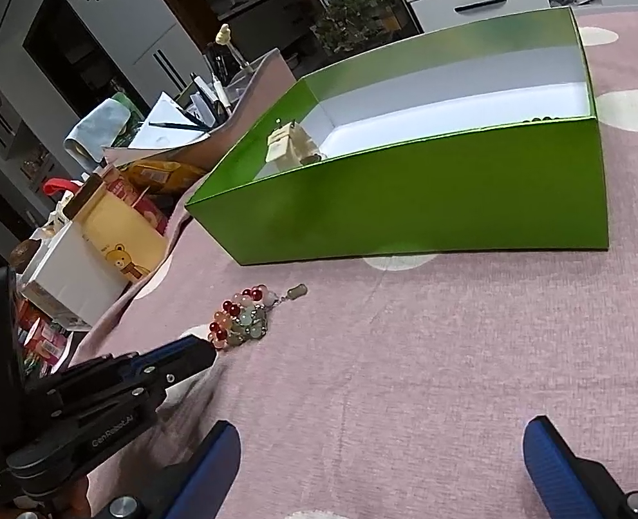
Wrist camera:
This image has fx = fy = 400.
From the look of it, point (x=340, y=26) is 1.763 m from the camera.
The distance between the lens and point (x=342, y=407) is 0.182 m.
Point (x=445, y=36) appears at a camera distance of 0.293 m.
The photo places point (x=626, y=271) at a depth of 0.142 m.
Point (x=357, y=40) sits 1.788 m from the camera.
